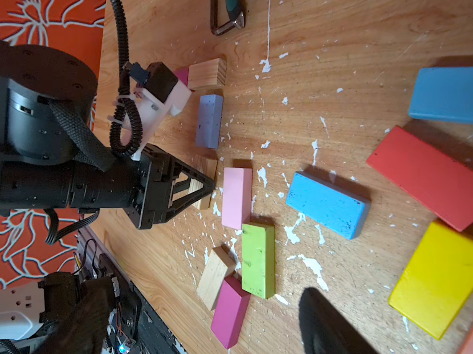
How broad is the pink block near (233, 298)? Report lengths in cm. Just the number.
3.1

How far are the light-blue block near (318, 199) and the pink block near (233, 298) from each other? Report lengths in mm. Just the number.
136

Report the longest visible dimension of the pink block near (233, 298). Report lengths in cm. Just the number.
6.6

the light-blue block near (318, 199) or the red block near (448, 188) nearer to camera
red block

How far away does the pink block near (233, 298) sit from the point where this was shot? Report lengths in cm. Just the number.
26.8

